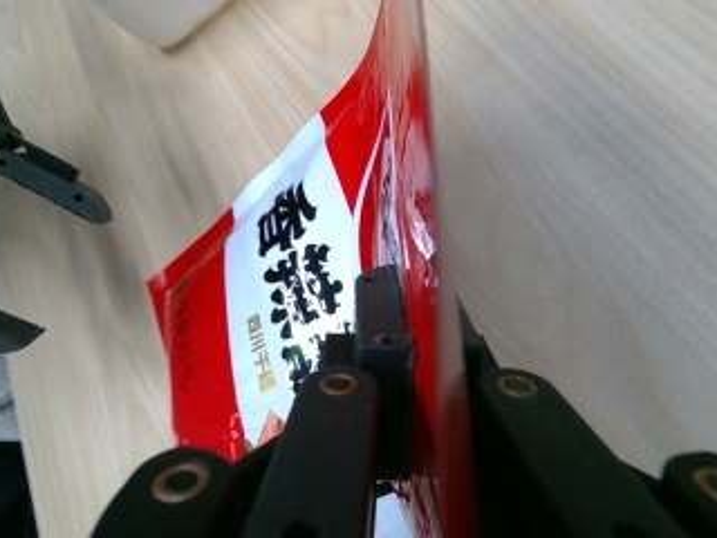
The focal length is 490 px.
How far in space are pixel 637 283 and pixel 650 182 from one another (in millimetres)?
36

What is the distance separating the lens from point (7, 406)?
0.340m

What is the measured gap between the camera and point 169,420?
0.696ft

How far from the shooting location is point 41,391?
24.7 centimetres

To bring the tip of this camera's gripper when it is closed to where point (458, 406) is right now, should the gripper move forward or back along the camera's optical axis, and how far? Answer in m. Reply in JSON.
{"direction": "back", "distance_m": 0.041}

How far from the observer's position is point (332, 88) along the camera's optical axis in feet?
0.756

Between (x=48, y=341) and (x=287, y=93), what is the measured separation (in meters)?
0.182

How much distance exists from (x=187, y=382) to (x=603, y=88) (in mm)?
206

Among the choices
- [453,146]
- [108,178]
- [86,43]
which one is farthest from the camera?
[86,43]

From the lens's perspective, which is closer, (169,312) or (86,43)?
(169,312)

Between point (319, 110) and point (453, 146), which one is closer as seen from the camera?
point (453, 146)

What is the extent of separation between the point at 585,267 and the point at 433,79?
0.337ft

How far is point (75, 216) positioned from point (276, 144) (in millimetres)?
135

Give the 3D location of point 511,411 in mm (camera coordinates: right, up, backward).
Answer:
(21, -19, -66)

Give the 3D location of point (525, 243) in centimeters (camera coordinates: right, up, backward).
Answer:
(6.0, 0.9, -17.7)

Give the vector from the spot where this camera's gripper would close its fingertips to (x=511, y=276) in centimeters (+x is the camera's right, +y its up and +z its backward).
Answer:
(4.8, 0.4, -6.3)

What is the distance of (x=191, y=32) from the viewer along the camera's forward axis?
0.282m

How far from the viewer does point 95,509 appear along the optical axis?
8.42 inches

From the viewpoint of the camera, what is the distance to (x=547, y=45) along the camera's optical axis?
19.5cm

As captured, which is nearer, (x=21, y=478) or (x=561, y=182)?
(x=561, y=182)

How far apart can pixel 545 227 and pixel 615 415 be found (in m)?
0.066

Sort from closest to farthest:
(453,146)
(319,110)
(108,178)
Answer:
(453,146) < (319,110) < (108,178)

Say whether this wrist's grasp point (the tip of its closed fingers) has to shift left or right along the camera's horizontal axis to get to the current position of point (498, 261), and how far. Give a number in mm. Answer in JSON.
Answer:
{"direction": "right", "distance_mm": 45}

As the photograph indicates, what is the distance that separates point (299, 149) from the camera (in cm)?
22.0

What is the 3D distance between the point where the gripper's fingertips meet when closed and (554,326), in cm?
8.1

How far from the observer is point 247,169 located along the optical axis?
0.236 metres

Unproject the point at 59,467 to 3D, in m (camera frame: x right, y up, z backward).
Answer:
(-0.143, -0.095, -0.228)
